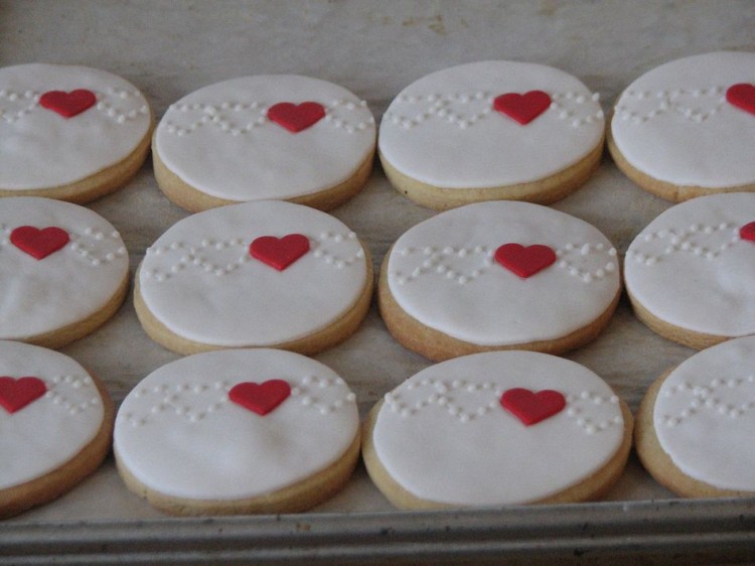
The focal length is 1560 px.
Q: Check the length of the white glazed cookie at (497, 434).
A: 0.074 m
Q: Check the length of the red fondant heart at (524, 258).
A: 0.018 m
Q: Check the length of the small red heart decoration at (533, 404).
A: 0.018 m
